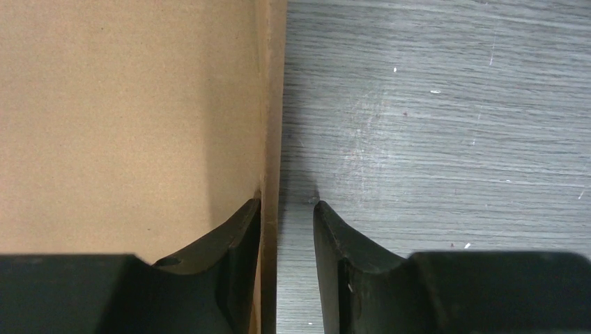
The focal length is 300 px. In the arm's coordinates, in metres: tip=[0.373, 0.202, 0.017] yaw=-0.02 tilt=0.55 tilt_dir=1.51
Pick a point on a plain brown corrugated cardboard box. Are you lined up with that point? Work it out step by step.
Plain brown corrugated cardboard box: pixel (142, 80)
Spot straight below the gripper: (285, 203)
Gap right in the picture ≈ -0.060 m
Gap up in the picture ≈ 0.061 m
Picture right, in the arm's axes = (cos(yaw), sin(yaw)) = (cos(-0.02), sin(-0.02)) = (1.000, -0.020)
Picture up, in the arm's axes = (-sin(yaw), cos(yaw)) = (0.020, 1.000)
Move = gap right · picture right + gap up · picture up = -0.060 · (1.000, -0.020) + 0.061 · (0.020, 1.000) = (-0.059, 0.062) m
Target = tip + move = (0.373, 0.202) + (-0.059, 0.062) = (0.314, 0.264) m
Distance to move = √((-0.059)² + 0.062²) = 0.086 m
Lined up (within 0.02 m)? 0.086 ≥ 0.02, so no
